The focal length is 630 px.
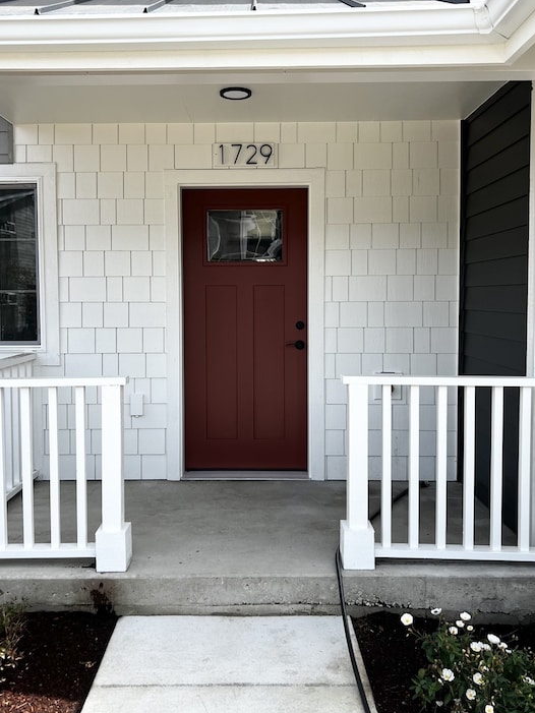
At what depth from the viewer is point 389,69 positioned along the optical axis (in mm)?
2516

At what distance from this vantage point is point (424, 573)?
2.83 metres

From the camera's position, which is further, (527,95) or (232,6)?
(527,95)

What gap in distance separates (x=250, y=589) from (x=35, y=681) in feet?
3.04

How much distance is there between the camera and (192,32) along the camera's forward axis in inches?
93.0

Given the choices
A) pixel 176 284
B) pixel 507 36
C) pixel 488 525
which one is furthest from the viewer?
pixel 176 284

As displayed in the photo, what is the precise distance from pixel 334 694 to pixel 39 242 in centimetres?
320

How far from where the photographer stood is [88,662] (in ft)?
8.20

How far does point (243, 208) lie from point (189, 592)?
2532 mm

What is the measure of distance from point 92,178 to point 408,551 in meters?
2.98

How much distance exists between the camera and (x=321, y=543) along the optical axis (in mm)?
3188

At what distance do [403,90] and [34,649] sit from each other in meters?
3.21

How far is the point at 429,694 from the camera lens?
7.29 feet

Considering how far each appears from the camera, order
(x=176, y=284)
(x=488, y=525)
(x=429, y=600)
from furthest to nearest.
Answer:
(x=176, y=284), (x=488, y=525), (x=429, y=600)

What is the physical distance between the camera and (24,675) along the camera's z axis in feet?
7.94

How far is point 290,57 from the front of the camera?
2456 mm

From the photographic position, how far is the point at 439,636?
2.38m

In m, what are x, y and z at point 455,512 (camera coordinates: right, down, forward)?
(1.07, 0.88, 3.70)

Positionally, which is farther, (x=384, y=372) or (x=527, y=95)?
(x=384, y=372)

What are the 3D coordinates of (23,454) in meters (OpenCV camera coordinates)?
(-1.12, 0.45, 2.89)

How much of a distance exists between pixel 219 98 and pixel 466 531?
2555mm

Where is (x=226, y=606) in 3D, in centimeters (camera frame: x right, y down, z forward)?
(-18, 109, 283)

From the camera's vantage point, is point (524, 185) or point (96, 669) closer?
point (96, 669)
